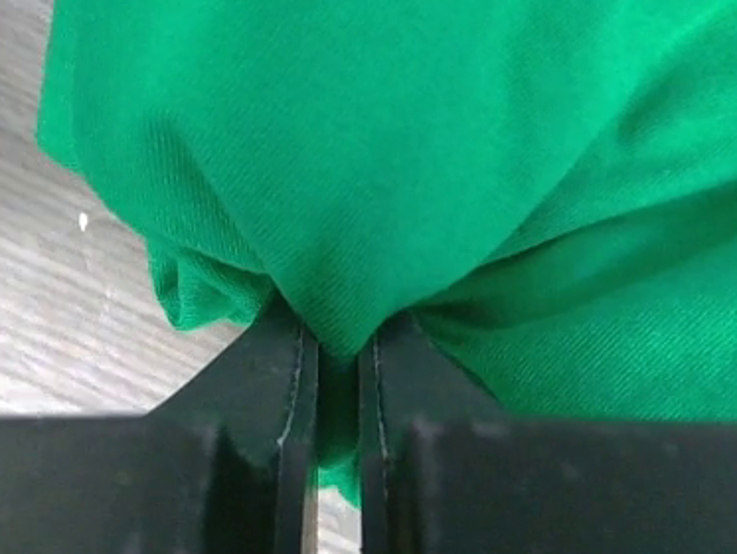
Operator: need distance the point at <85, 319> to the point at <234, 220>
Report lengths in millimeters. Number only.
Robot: 69
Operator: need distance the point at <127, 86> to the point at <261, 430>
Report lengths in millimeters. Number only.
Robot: 67
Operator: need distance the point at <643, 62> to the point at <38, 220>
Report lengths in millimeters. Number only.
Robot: 117
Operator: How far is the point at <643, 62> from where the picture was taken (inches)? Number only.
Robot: 4.4
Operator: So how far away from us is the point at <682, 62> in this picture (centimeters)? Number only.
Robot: 11.6
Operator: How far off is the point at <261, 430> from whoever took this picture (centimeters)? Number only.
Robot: 7.5
